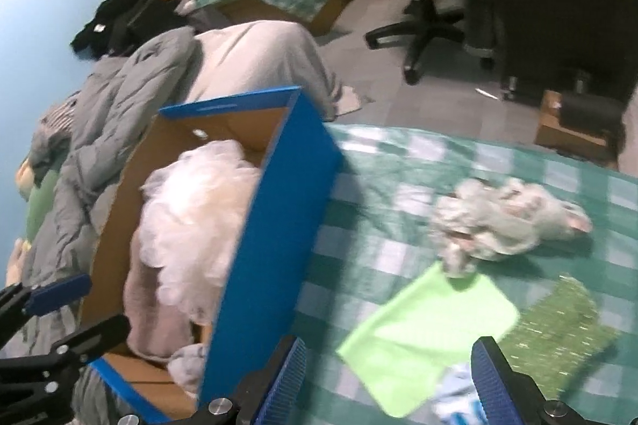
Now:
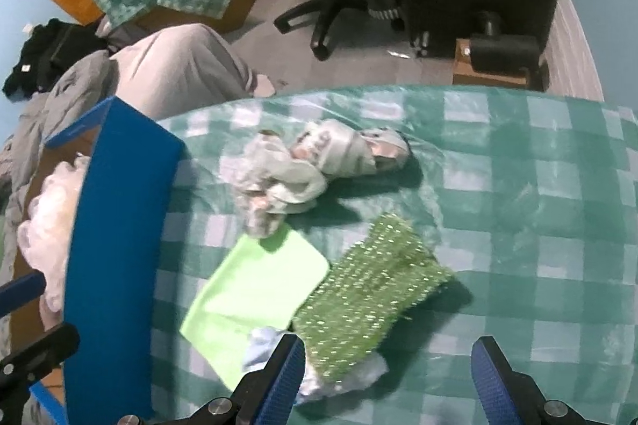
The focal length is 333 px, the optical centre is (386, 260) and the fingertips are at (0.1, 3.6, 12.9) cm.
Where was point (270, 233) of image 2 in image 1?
[465, 274]
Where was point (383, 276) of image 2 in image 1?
[569, 329]
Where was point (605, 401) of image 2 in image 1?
out of view
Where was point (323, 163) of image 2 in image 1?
[533, 224]
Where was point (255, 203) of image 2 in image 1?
[455, 244]
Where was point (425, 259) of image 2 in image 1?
[597, 318]
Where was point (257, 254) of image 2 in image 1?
[444, 290]
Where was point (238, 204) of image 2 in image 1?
[435, 240]
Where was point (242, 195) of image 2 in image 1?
[440, 232]
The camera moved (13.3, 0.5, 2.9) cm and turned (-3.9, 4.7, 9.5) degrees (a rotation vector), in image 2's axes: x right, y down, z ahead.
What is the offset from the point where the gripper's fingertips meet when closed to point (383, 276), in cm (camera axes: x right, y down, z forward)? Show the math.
Match in image 1: (569, 329)
Lens distortion: too large to triangulate
Depth ≈ 21.5 cm
Right of the camera = (x - centre x) * depth / focal length = (383 - 386) * 21.5 / 333 = -0.2 cm
Down from the camera = (y - centre y) * depth / focal length = (276 - 260) * 21.5 / 333 = 1.0 cm
Offset = (right, down, depth) - fingertips = (-0.2, 1.0, 21.5) - (0.1, 3.6, 12.9) = (-0.3, -2.6, 8.6) cm
Between the fingers? no
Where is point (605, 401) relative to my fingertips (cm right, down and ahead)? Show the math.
Match in image 1: out of view, so can't triangulate
Depth ≈ 18.7 cm
Right of the camera ≈ 16.0 cm
Down from the camera ≈ 10.3 cm
Offset = (right, down, depth) - fingertips = (16.0, 10.3, 18.7) - (0.1, 3.6, 12.9) = (15.9, 6.7, 5.8) cm
Between the fingers? no
